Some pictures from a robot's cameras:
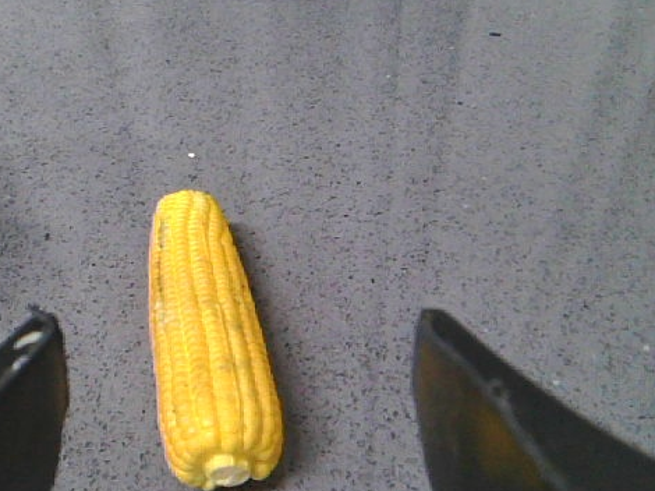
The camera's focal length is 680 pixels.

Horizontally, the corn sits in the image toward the left.
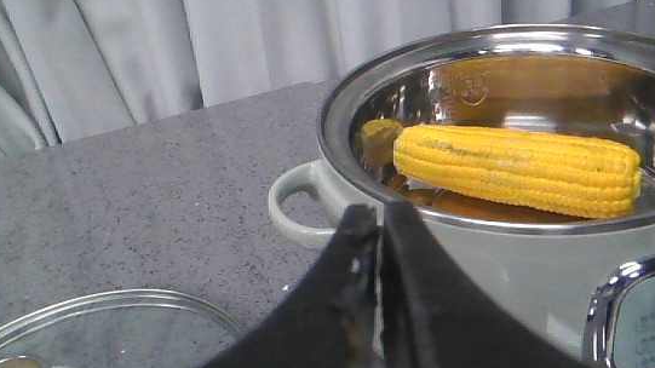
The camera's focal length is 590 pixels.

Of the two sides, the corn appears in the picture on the right.
